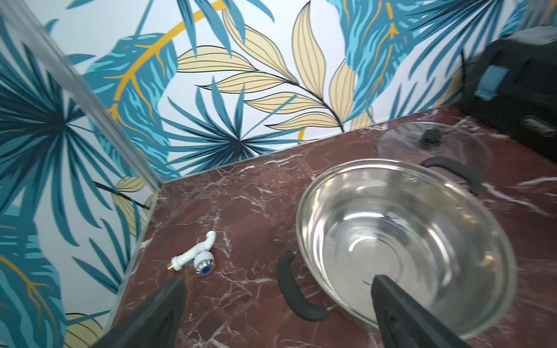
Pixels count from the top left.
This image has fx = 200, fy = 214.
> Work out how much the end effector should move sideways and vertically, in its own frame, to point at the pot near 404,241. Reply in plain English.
It's 239 millimetres to the right and 186 millimetres down.
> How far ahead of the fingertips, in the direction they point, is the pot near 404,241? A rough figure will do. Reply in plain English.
Approximately 213 millimetres.
